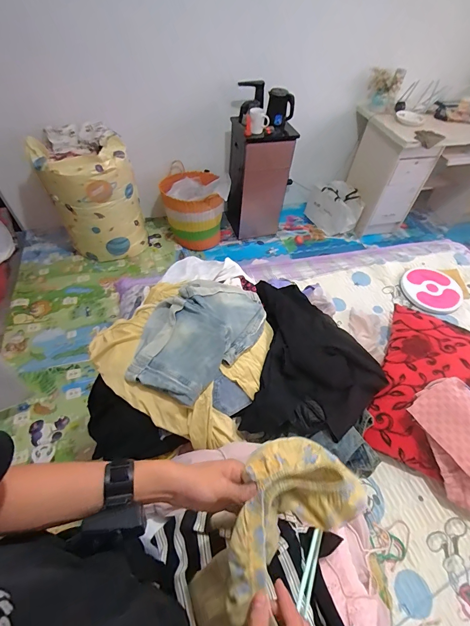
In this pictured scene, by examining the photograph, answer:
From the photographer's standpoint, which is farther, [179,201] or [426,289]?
[179,201]

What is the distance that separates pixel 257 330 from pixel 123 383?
0.38 m

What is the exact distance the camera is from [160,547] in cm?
72.3

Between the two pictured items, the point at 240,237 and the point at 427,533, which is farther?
the point at 240,237

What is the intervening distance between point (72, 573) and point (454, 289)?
1596mm

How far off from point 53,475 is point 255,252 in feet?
6.04

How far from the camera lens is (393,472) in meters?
0.94

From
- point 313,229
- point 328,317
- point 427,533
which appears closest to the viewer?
point 427,533

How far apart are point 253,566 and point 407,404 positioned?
763 mm

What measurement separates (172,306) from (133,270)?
1.21 m

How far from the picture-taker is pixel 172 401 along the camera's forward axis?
2.620 ft

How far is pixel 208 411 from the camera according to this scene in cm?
80.5

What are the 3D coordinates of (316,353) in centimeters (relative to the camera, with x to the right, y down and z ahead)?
(24.0, 11.9, 93.8)

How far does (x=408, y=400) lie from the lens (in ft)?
3.11

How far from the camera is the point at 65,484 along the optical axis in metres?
0.38

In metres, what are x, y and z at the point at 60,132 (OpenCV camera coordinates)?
(-0.916, -0.953, 1.669)

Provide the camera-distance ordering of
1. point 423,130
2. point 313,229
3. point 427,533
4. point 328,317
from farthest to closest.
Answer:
1. point 313,229
2. point 423,130
3. point 328,317
4. point 427,533

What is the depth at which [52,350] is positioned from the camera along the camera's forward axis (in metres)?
1.63

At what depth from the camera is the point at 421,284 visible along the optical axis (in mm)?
1397

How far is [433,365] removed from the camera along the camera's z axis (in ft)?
3.32

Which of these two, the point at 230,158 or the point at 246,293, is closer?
the point at 246,293

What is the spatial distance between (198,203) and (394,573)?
1762 millimetres

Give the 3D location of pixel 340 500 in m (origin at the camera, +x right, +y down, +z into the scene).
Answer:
(0.127, 0.226, 0.382)
